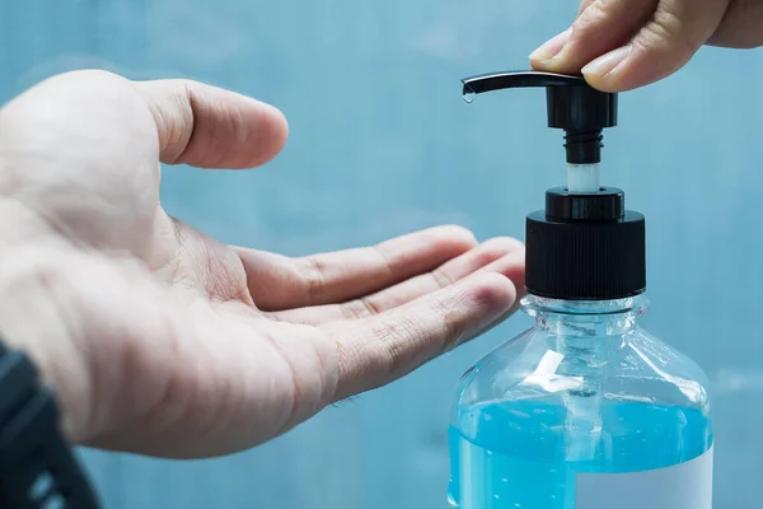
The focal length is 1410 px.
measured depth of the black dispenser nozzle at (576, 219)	0.38 meters.
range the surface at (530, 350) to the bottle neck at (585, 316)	0.02 meters.
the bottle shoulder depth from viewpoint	0.40 meters.
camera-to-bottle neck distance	0.40 meters.
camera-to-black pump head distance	0.37 meters.
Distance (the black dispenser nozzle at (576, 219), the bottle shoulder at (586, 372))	0.05 meters.
